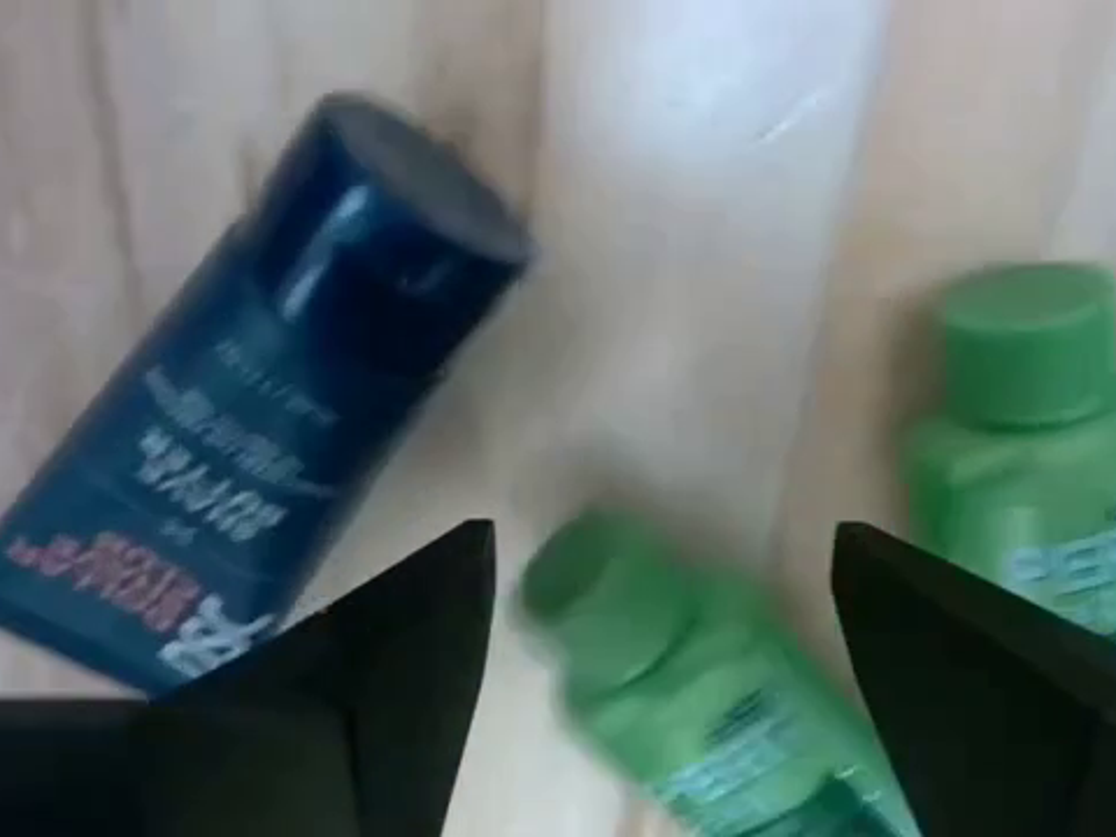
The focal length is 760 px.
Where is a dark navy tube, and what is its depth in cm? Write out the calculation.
Pixel: (233, 491)
Endpoints: (146, 334), (355, 498)
Size in pixels = √((355 − 146)² + (498 − 334)²) = 266 px
Actual size ≈ 3.1 cm
Distance = focal length × actual size / size in pixels = 760 × 3.1 / 266 = 8.9 cm
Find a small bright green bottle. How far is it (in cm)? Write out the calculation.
Pixel: (698, 677)
Endpoints: (625, 775), (796, 636)
Size in pixels = √((796 − 625)² + (775 − 636)²) = 220 px
Actual size ≈ 3.5 cm
Distance = focal length × actual size / size in pixels = 760 × 3.5 / 220 = 12.1 cm
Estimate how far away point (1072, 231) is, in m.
0.118
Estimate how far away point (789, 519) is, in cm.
13.4
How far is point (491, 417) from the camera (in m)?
0.120
